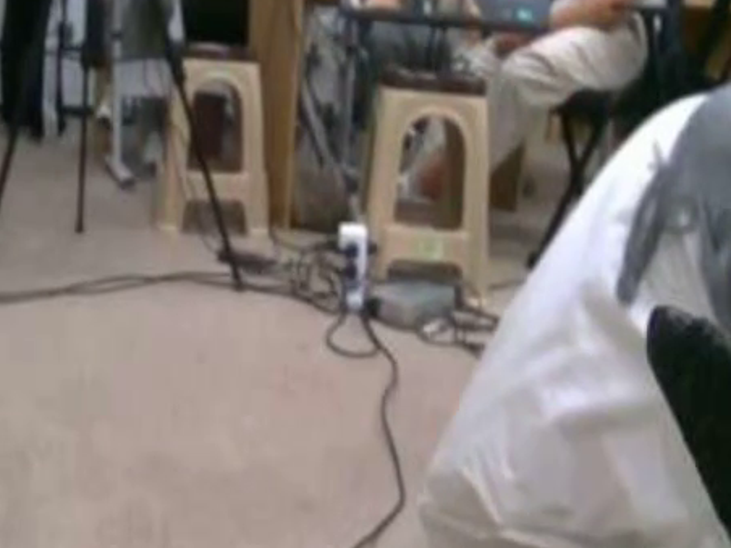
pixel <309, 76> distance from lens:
2.45 meters.
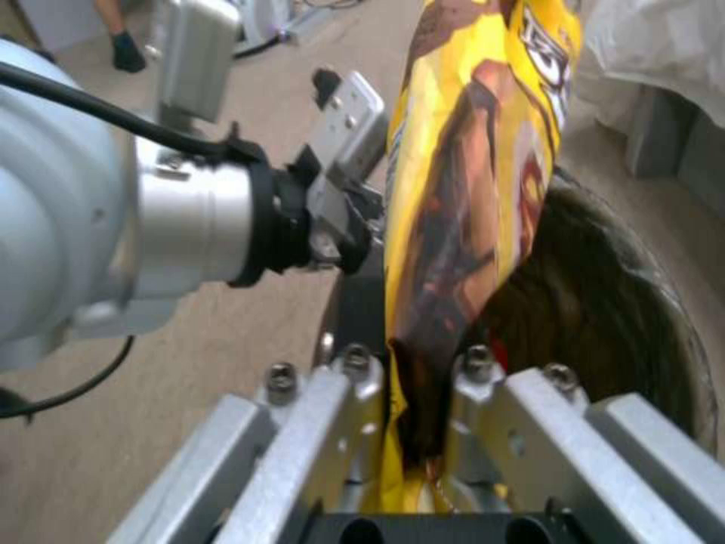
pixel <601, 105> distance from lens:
0.88 meters.
